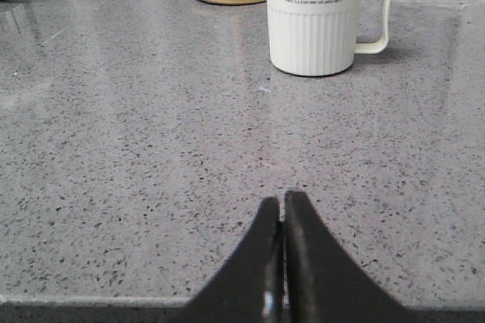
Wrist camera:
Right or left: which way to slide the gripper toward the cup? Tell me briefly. From what I can see, right.
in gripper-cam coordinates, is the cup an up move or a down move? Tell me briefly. Move up in the image.
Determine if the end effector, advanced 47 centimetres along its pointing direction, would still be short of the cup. no
